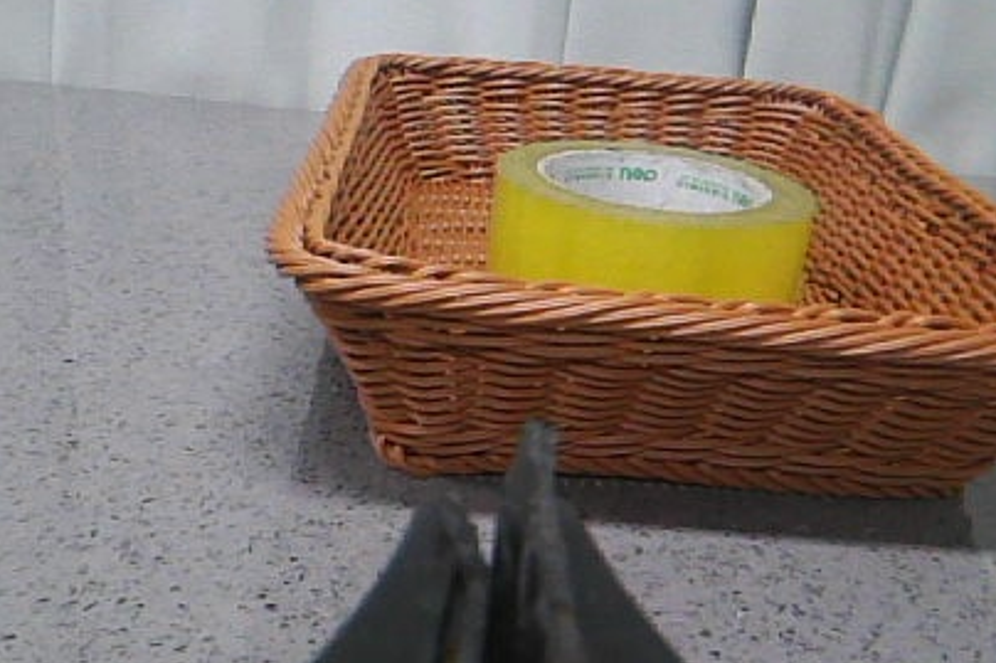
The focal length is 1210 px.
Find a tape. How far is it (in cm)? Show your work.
Position in the image: (649, 218)
Endpoints: (493, 201), (809, 234)
Span in pixels = √((809 − 493)² + (234 − 201)²) = 318 px
Real span ≈ 10.4 cm
Depth = focal length × real span / span in pixels = 1210 × 10.4 / 318 = 39.6 cm
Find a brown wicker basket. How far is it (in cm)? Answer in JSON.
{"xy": [952, 331], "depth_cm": 29.9}
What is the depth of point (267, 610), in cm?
27.4
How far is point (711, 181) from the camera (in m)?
0.449
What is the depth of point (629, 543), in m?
0.316
